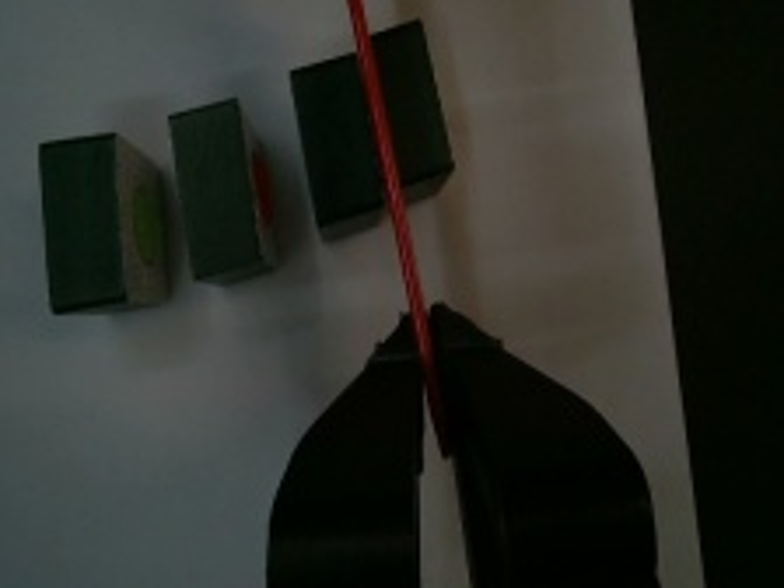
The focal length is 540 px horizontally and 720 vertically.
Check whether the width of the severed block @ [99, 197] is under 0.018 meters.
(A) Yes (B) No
B

